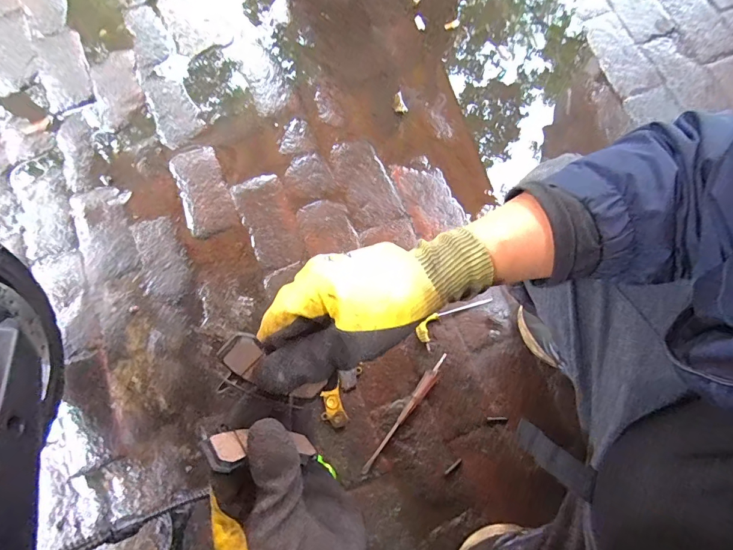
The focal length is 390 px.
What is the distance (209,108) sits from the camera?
2.663 ft

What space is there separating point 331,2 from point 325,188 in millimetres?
469

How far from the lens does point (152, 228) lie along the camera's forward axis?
29.48 inches

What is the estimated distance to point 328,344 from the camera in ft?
0.82

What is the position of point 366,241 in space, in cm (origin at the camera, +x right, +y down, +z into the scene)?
(0.1, -6.3, 73.5)

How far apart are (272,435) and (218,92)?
80.2cm

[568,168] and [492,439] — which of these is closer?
[568,168]

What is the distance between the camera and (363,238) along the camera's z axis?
0.74 meters

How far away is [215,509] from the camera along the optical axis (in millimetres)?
262

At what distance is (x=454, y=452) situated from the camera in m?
0.64

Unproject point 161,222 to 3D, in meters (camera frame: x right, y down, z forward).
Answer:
(-0.395, -0.102, 0.753)

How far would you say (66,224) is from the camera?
2.484 feet

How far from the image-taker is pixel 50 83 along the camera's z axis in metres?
0.83

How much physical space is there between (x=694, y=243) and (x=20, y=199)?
1.05m

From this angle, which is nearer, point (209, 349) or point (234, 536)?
point (234, 536)

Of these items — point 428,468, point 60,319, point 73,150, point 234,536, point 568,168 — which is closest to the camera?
point 234,536

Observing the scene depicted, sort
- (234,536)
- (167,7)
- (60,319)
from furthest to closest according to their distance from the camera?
(167,7)
(60,319)
(234,536)

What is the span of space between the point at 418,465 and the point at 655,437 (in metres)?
0.40

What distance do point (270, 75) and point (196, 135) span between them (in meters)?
0.20

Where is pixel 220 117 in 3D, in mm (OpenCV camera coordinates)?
(-306, -329, 815)

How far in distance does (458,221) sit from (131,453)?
70.5 cm

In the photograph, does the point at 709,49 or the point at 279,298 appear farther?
the point at 709,49

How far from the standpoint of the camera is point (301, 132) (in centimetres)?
80.7
